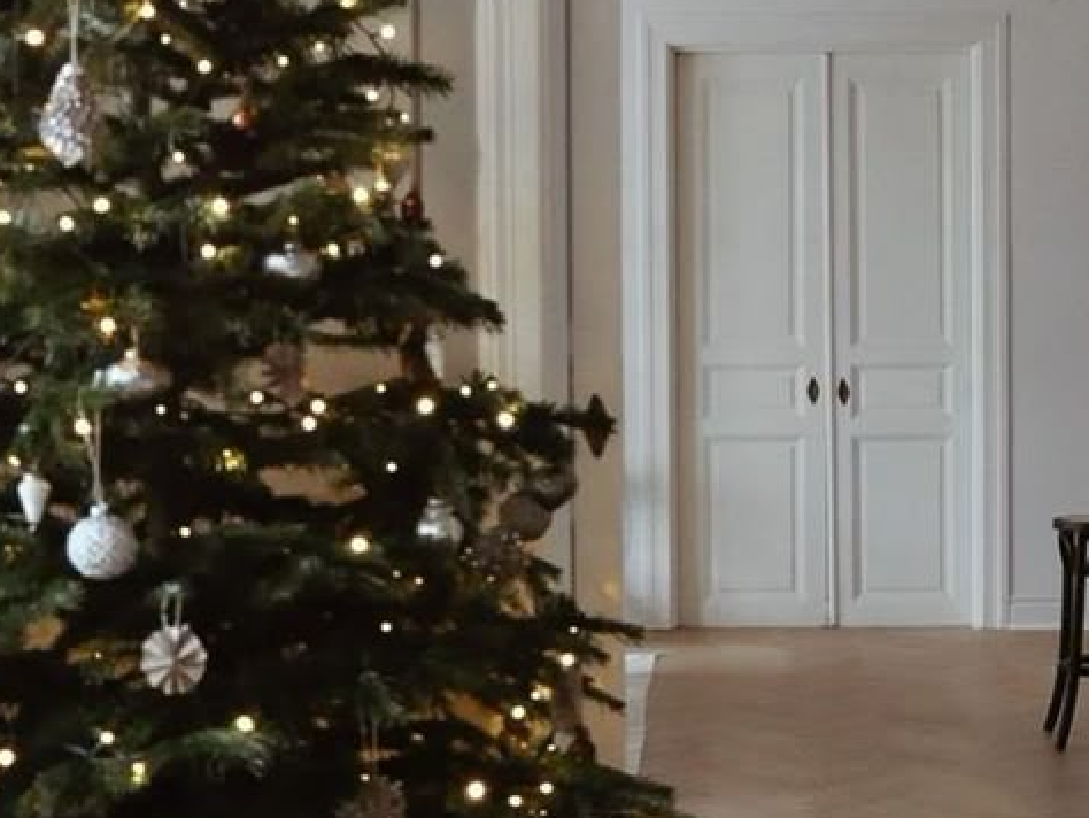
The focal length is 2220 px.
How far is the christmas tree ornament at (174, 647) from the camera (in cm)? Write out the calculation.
Opposite edges: (182, 591), (147, 685)
Physical size ≈ 12.6 cm
Size in pixels = √((182 - 147)² + (685 - 591)²) = 100 px
Depth = focal length · physical size / size in pixels = 2220 · 12.6 / 100 = 279.7 cm
